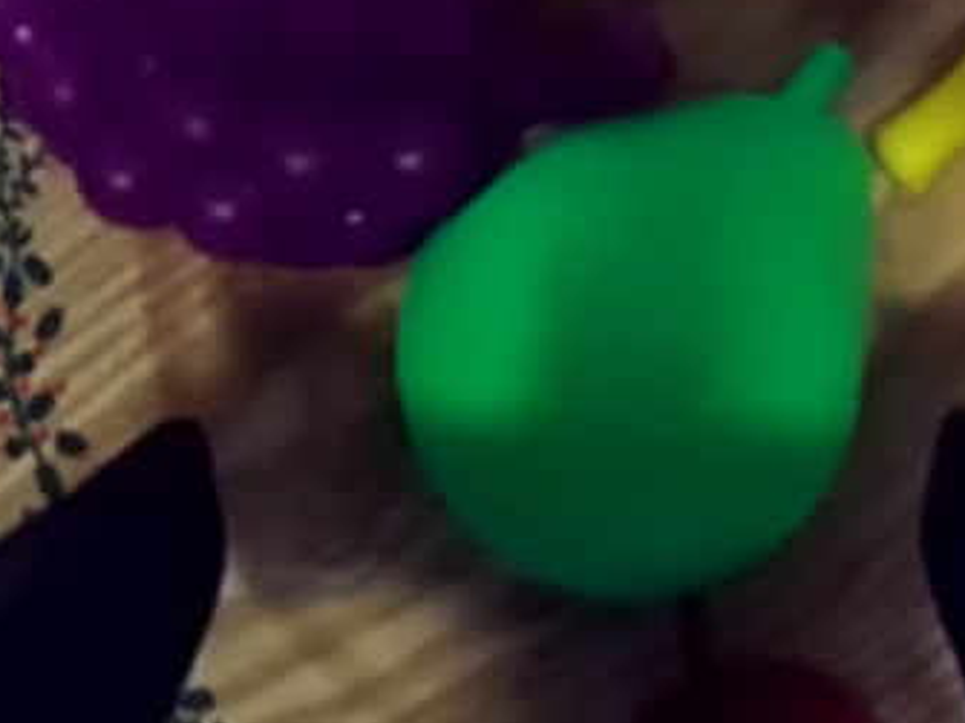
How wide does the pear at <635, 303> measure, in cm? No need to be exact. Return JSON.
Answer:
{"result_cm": 6}
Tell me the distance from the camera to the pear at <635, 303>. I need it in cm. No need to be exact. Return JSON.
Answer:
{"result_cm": 13}
